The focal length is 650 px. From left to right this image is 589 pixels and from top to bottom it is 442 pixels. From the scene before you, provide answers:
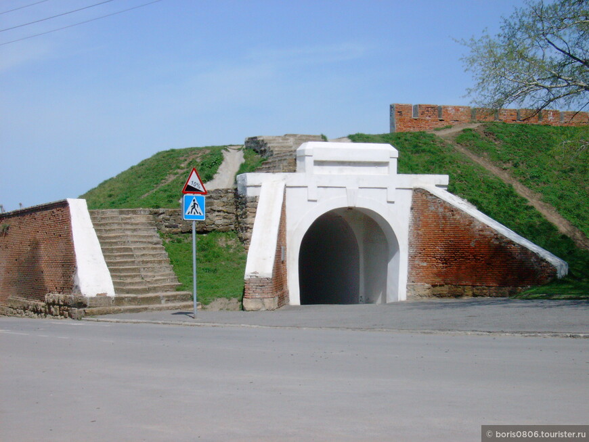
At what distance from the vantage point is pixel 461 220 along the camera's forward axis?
1897cm

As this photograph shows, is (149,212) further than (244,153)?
No

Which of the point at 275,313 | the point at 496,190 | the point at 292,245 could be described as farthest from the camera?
the point at 496,190

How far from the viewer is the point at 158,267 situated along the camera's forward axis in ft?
59.7

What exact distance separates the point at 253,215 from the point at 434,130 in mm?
15840

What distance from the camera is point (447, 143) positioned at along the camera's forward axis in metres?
28.9

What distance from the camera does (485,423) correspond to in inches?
219

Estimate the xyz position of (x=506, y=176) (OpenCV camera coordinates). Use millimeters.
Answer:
(8663, -1830, 26797)

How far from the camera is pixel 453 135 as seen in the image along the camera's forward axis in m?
30.7

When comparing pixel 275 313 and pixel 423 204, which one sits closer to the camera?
pixel 275 313

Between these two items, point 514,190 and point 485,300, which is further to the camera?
point 514,190

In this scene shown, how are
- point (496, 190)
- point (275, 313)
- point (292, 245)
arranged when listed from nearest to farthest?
1. point (275, 313)
2. point (292, 245)
3. point (496, 190)

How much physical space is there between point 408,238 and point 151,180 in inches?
451

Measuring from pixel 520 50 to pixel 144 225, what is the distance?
11.8 meters

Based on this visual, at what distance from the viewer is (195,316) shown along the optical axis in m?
14.6

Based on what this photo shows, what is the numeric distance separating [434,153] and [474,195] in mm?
4015

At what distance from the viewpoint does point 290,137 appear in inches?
1036

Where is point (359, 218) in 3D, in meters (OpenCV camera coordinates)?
(2.22, -0.09, 22.28)

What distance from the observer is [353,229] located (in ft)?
73.2

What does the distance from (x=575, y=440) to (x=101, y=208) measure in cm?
2142

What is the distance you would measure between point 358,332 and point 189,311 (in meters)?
5.63

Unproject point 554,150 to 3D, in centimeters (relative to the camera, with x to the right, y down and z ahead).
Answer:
(670, -182, 1688)

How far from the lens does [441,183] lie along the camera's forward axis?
2067 cm
